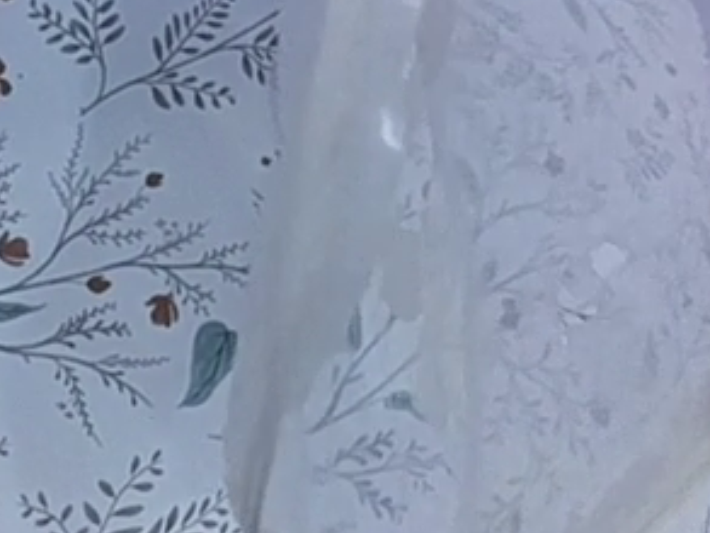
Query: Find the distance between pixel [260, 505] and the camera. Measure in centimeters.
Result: 28.3 cm
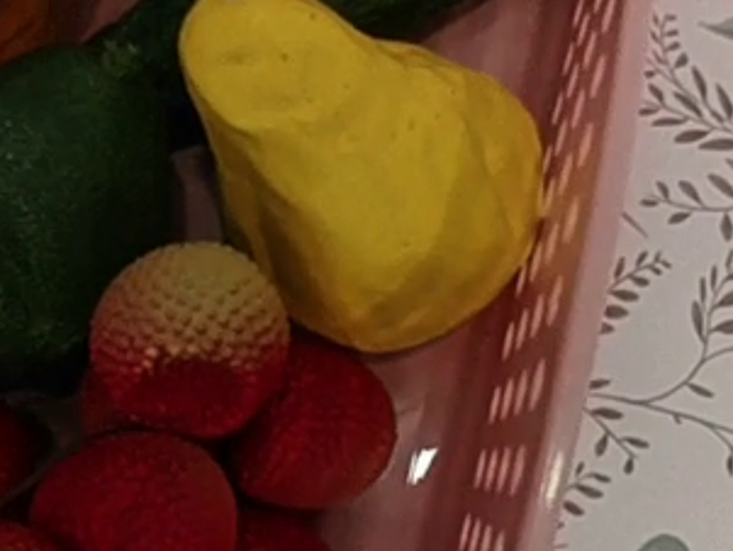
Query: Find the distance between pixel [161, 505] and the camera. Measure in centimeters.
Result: 14.2 cm
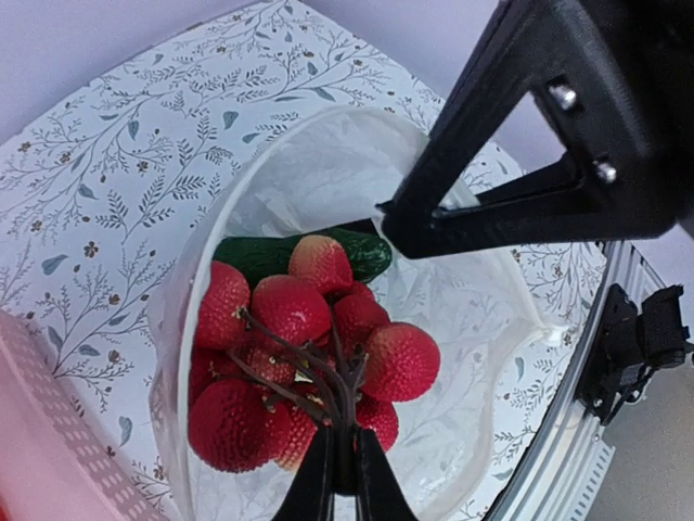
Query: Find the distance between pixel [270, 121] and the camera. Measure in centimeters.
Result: 41.6 cm
